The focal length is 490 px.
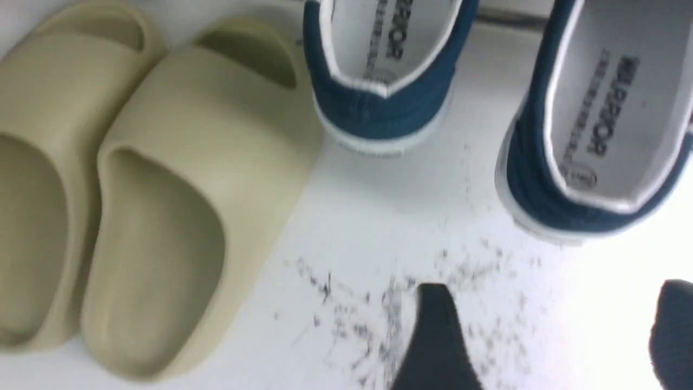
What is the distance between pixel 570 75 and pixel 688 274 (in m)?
0.181

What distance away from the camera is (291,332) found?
1.081 ft

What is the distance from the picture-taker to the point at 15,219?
336 mm

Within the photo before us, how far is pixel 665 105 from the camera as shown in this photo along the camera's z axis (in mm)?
193

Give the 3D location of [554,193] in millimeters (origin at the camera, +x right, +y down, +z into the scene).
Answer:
(77, -2, 182)

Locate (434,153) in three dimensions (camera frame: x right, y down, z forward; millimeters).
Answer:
(58, -31, 325)

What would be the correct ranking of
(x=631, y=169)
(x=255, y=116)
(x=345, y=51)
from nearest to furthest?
(x=631, y=169) < (x=345, y=51) < (x=255, y=116)

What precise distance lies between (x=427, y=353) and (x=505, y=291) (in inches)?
9.43

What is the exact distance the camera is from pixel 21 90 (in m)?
0.284

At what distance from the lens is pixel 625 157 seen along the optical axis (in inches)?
7.66

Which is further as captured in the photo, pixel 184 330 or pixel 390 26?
pixel 184 330

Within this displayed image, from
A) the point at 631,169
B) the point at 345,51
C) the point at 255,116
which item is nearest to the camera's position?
the point at 631,169

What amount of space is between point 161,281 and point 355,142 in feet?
0.573

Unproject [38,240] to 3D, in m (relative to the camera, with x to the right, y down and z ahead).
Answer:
(-0.209, 0.028, 0.334)

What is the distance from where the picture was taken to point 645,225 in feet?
1.003

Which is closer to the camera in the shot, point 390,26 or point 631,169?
point 631,169

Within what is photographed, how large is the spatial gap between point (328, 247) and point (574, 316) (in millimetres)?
161

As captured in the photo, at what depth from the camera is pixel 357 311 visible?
325 millimetres

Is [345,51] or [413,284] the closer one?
[345,51]

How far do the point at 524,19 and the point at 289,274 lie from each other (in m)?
0.230

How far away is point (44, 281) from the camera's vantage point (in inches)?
13.03

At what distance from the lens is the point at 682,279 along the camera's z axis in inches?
11.85

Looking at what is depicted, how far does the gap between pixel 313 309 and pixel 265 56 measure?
0.169 meters
